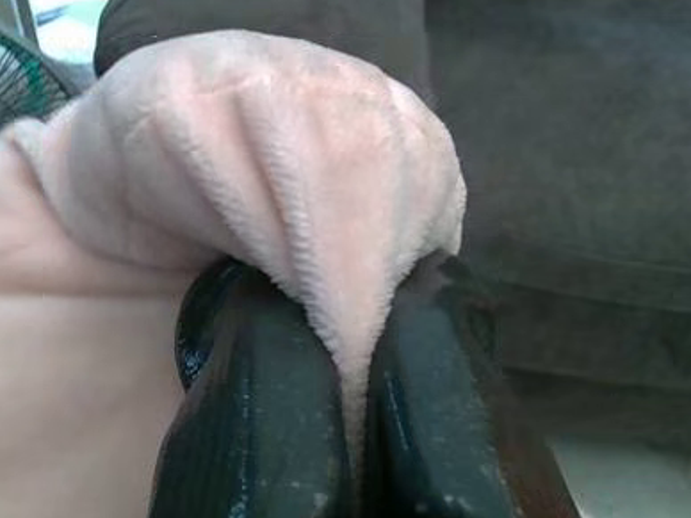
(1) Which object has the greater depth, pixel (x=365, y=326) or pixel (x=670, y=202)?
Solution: pixel (x=670, y=202)
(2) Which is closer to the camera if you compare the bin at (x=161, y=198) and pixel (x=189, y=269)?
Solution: Bin not found.
